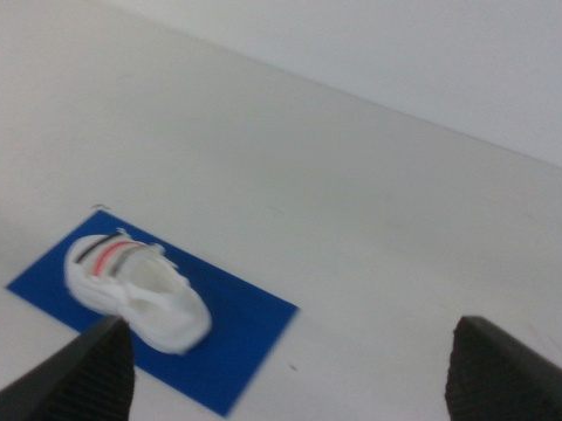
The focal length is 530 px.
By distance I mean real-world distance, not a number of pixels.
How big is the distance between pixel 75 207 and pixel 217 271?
146 mm

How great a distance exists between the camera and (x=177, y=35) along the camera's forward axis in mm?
682

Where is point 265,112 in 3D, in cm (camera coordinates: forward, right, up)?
(58.0, -1.7, 10.7)

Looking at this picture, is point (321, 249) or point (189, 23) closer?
point (321, 249)

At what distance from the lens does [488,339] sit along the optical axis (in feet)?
0.336

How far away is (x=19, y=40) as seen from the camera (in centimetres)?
65.4

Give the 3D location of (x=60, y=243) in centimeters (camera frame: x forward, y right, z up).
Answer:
(43.9, -18.4, -2.8)

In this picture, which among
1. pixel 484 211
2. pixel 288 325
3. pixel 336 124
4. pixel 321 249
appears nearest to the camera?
pixel 288 325

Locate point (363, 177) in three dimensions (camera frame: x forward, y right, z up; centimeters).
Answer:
(52.5, 8.1, 3.3)

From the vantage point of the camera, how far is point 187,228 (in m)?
0.460

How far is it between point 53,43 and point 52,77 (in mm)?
76

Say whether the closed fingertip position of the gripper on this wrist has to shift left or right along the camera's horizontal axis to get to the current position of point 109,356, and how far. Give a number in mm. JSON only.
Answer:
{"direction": "left", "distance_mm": 35}

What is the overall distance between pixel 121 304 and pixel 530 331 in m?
0.308

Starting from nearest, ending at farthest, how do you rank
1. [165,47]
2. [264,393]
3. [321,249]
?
[264,393], [321,249], [165,47]

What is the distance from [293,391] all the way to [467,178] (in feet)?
0.959

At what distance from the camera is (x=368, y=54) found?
0.588 m

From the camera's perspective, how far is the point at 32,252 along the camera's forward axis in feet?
1.417

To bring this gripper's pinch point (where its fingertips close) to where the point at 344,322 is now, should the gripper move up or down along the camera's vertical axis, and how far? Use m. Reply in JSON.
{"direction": "down", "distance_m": 0.054}

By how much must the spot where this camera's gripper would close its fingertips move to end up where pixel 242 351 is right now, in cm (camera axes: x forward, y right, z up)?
(26.4, -3.1, -7.1)

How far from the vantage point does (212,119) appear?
1.857ft

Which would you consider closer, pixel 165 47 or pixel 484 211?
pixel 484 211

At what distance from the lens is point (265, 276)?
0.432m

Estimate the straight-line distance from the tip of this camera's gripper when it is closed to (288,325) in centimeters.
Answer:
28.8

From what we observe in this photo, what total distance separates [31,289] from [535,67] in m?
0.491

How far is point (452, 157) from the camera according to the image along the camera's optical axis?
0.557 meters

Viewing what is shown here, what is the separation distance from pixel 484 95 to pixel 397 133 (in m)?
0.095

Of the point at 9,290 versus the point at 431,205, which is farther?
the point at 431,205
